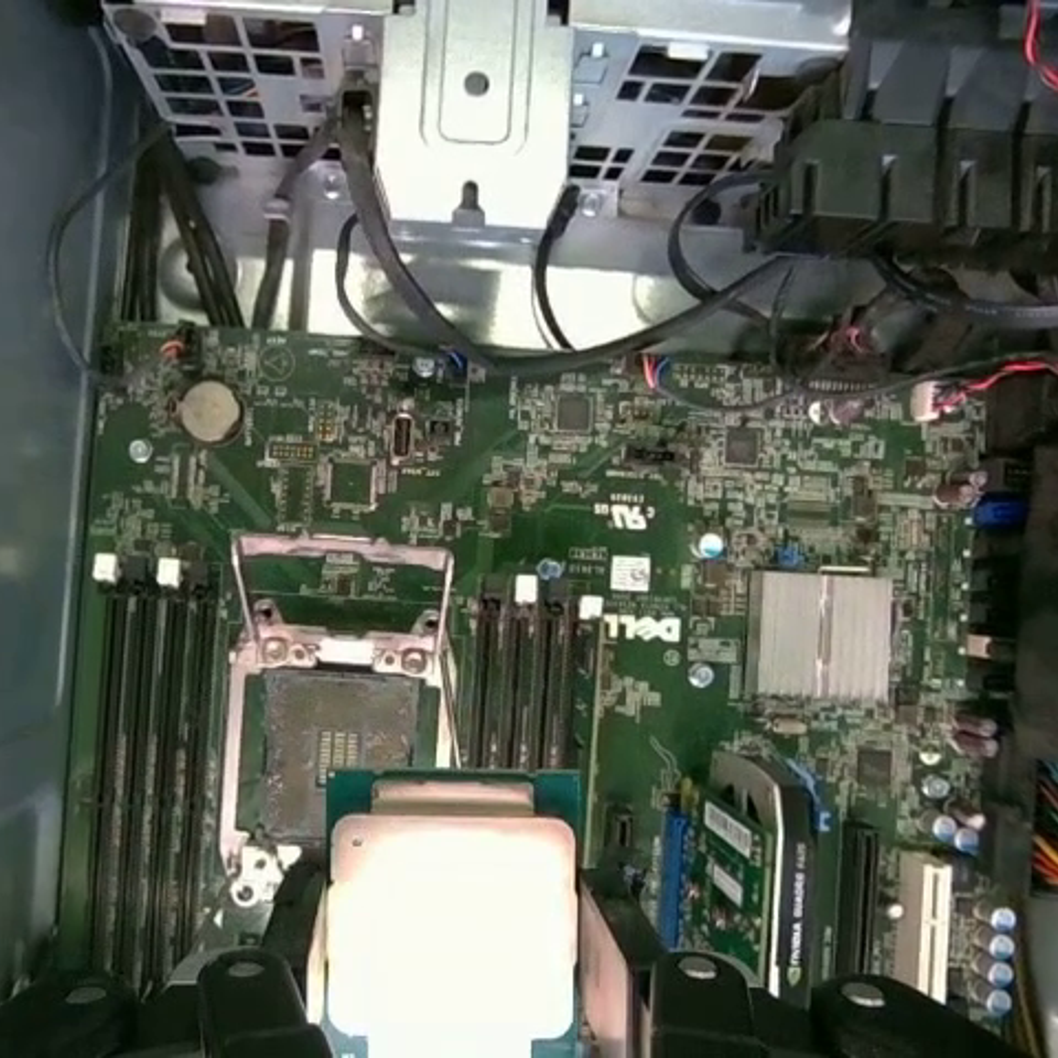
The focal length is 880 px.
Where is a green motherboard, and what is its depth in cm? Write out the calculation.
Location: (642, 545)
Endpoints: (77, 650), (957, 706)
Span in pixels = sqrt((957 - 77)^2 + (706 - 650)^2) = 882 px
True span ≈ 30.0 cm
Depth = focal length * true span / span in pixels = 880 * 30.0 / 882 = 29.9 cm
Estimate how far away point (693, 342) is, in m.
0.31
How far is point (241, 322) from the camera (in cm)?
31.0
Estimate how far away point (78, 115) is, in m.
0.27
